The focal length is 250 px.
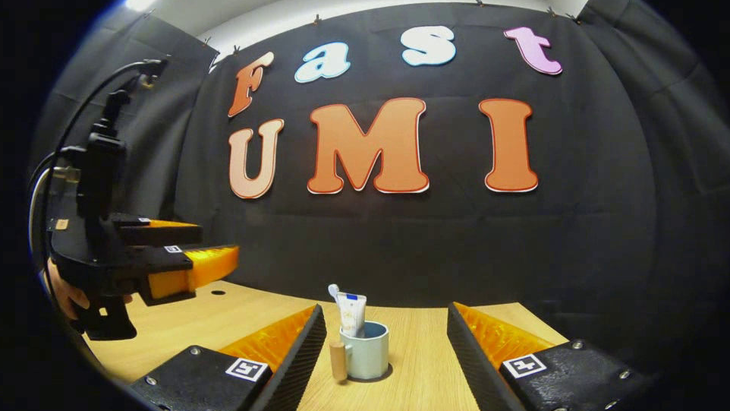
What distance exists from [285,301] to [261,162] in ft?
1.79

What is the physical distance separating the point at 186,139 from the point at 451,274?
1300mm

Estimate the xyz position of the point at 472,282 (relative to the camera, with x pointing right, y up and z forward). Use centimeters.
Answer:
(28.8, -23.8, 58.3)

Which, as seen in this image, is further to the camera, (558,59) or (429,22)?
(429,22)

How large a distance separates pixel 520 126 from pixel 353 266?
2.133 feet

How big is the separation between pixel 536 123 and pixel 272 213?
2.871ft

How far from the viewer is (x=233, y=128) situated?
2.872ft

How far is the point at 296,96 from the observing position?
748 mm

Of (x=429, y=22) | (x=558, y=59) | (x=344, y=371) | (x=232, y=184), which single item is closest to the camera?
(x=344, y=371)

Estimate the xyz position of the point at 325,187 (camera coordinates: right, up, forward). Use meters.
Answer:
(-0.118, 0.060, 0.706)

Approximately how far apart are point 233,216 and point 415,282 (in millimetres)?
723

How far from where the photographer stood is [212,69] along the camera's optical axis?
0.93 metres

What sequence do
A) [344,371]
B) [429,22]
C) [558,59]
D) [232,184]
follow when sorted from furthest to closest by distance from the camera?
1. [232,184]
2. [429,22]
3. [558,59]
4. [344,371]

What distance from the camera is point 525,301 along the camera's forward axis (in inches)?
20.83

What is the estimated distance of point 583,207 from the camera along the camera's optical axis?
1.512 ft

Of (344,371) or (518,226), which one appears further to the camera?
(518,226)

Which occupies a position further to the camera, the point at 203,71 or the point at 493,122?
the point at 203,71

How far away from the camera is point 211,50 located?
860mm

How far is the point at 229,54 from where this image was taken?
0.93 metres

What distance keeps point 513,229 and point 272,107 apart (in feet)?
2.98

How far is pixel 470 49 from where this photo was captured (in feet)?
1.83

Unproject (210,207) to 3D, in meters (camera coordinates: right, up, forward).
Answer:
(-0.682, -0.013, 0.914)

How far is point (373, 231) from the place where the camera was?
66.6 cm
